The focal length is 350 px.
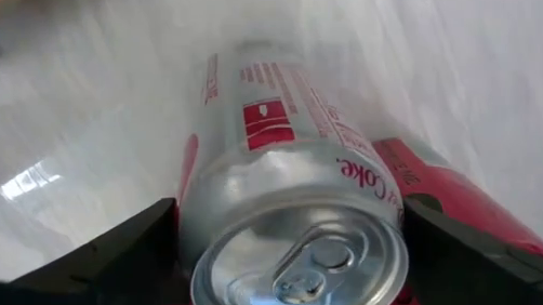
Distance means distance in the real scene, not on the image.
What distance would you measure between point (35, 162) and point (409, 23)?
22.8cm

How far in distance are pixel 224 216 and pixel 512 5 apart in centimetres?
18.7

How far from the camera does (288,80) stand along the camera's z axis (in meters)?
0.120

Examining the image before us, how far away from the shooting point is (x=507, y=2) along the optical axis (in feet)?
0.592

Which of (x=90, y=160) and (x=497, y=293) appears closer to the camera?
(x=497, y=293)

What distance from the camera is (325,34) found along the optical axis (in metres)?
0.185

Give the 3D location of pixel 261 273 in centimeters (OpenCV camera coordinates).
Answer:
(-0.3, 3.0, 8.7)

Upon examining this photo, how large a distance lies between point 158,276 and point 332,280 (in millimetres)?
44

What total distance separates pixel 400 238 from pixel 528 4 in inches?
6.45

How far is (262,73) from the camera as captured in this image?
0.412 feet

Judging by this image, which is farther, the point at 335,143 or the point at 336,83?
the point at 336,83

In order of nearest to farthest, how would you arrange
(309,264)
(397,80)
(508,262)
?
(508,262) → (309,264) → (397,80)

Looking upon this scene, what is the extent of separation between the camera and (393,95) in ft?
0.640

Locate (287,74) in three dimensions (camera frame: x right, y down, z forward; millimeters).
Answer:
(5, -28, 128)

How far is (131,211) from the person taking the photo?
0.714 feet

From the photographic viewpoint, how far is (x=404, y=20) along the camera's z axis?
183mm

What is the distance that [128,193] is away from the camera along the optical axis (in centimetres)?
21.3

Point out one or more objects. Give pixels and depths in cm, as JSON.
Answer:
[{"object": "silver cola can", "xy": [290, 183], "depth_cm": 7.9}]
